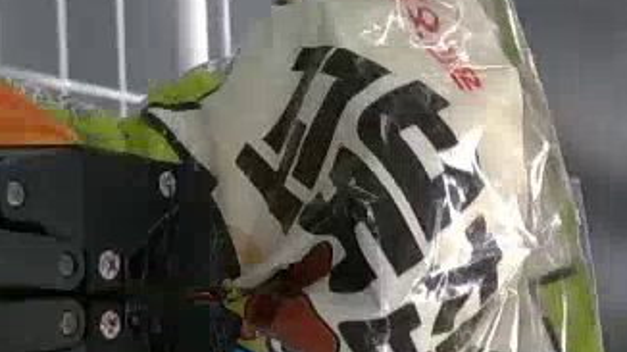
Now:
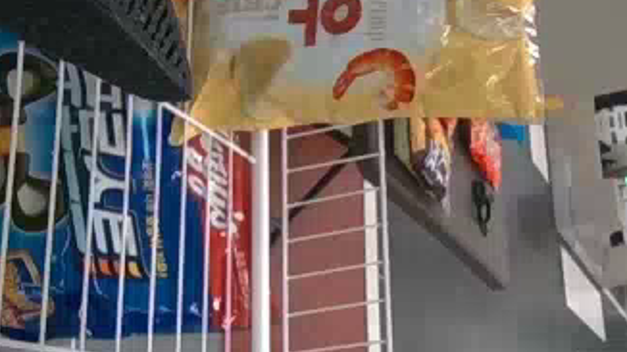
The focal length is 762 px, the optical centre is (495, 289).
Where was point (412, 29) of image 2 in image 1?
out of view
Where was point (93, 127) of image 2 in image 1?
out of view
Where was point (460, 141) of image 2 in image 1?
out of view
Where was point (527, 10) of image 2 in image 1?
out of view
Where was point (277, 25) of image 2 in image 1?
out of view
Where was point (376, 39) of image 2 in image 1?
out of view
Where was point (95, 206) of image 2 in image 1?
out of view
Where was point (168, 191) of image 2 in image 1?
out of view
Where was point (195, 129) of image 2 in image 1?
out of view
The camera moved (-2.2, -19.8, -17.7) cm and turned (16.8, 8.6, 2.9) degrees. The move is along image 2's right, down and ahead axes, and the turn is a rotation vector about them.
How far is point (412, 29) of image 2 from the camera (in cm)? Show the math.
In image 1: out of view, so can't triangulate
Estimated depth ≈ 45.5 cm
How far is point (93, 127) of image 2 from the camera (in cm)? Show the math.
In image 1: out of view, so can't triangulate
Estimated depth ≈ 46.9 cm
